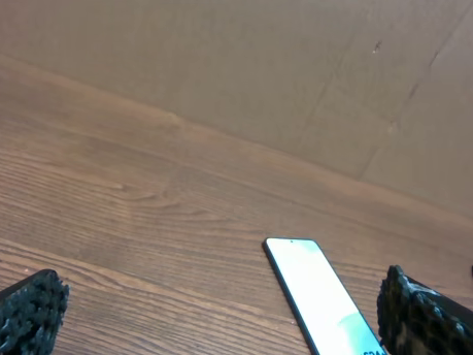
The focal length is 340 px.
Input: In this image, how far are the gripper's fingertips from the phone @ (334,325)? Report lengths in cm. A rough figure will do. Say it as you would aloud.
Output: Twenty-seven centimetres
